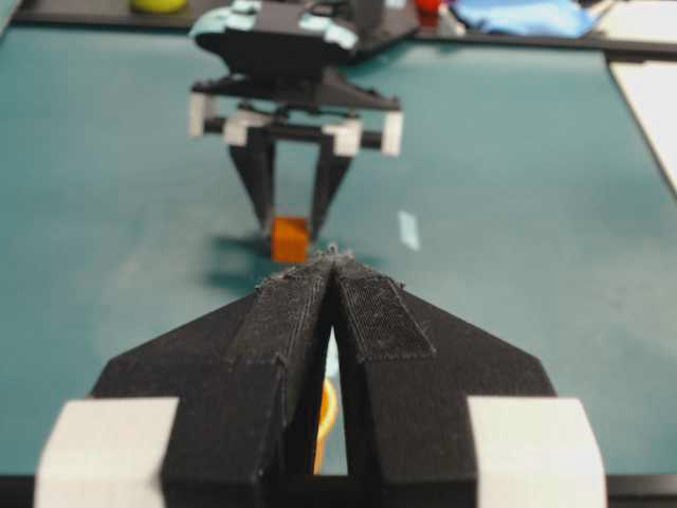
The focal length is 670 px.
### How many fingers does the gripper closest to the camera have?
The closest gripper has two fingers.

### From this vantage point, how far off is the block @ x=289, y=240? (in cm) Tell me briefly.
46.1cm.

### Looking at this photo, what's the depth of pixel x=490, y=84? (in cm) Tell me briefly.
Approximately 70.4cm.

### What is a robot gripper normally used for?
Picking up and holding things.

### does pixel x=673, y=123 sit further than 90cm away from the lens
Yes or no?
No.

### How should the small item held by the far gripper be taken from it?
Grip it firmly before the other gripper lets go.

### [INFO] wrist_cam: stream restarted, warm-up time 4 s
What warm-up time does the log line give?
4 s

